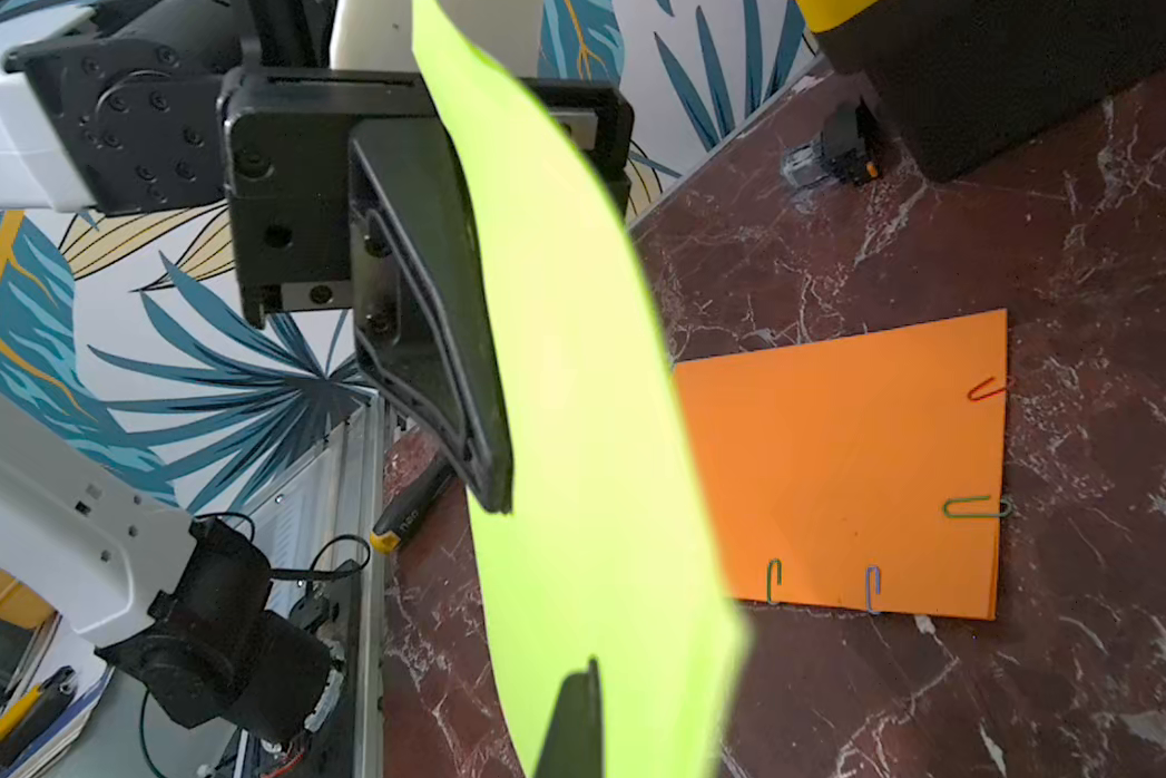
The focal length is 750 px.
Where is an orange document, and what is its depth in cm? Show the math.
Pixel: (841, 437)
Edges: (840, 339), (840, 606)
Apparent size = 606 - 339 = 267 px
Real size ≈ 14.4 cm
Distance from the camera = focal length · real size / apparent size = 750 · 14.4 / 267 = 40.4 cm
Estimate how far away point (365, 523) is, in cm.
63.9
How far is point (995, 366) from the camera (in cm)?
36.3
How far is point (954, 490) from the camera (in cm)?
33.5
